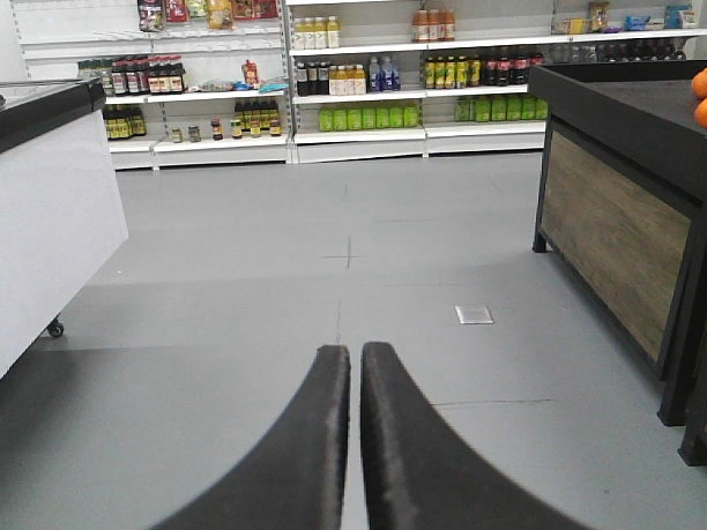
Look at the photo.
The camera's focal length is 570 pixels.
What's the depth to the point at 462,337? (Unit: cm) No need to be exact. Looks like 187 cm.
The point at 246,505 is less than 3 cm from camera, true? No
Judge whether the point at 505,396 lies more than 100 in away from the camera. No
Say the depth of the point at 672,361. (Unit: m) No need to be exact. The camera is 1.40 m from the point at 672,361.
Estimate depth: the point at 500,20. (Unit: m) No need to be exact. Roughly 3.91 m from the viewpoint.
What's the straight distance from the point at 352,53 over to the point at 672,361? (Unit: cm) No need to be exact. That's roughly 297 cm.
